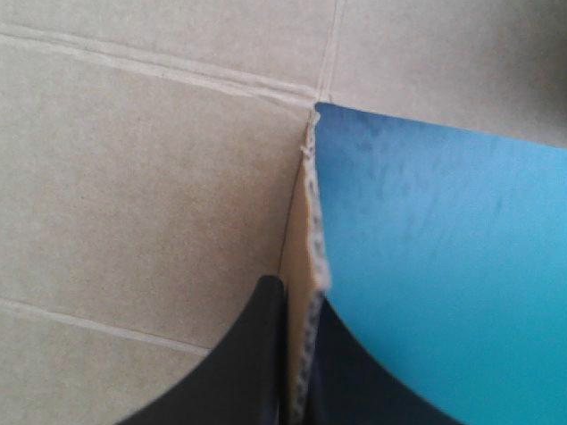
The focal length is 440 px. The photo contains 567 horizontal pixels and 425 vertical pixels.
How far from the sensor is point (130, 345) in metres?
0.21

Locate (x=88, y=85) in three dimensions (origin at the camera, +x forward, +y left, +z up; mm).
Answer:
(184, 82, 54)

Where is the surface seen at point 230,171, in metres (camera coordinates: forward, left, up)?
(0.195, 0.023, 0.018)

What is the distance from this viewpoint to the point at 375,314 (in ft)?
0.71

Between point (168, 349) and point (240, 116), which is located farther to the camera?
point (168, 349)

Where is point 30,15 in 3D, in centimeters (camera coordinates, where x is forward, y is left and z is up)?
(17.7, 10.2, 8.0)

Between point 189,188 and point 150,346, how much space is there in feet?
0.26

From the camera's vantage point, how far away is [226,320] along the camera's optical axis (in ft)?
0.70

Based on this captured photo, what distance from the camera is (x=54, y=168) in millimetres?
193

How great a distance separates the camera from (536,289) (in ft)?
0.70

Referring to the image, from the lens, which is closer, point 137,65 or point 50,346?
point 137,65

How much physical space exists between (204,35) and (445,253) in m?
0.14

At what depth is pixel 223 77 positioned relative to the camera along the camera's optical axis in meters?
0.18

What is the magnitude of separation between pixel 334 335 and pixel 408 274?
5.15 inches

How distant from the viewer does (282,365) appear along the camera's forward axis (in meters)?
0.10

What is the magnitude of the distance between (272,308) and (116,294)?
0.13 meters

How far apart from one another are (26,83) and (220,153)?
0.278ft

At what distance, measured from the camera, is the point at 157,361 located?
218 mm

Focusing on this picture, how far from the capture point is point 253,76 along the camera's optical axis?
184 mm

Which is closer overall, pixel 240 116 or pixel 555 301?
pixel 240 116

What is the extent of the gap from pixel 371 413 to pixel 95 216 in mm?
169
